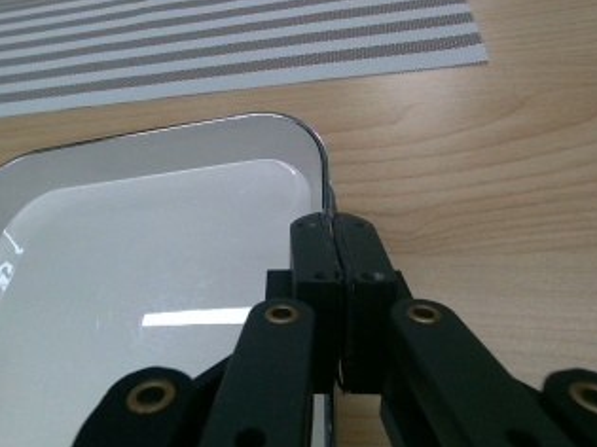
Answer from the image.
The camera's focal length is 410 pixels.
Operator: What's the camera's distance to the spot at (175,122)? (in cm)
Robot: 23
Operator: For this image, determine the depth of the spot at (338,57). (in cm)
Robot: 23
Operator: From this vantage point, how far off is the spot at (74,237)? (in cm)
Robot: 18
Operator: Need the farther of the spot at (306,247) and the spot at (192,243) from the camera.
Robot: spot at (192,243)
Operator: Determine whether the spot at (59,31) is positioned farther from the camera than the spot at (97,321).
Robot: Yes.
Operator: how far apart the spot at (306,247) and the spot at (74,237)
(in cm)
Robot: 14
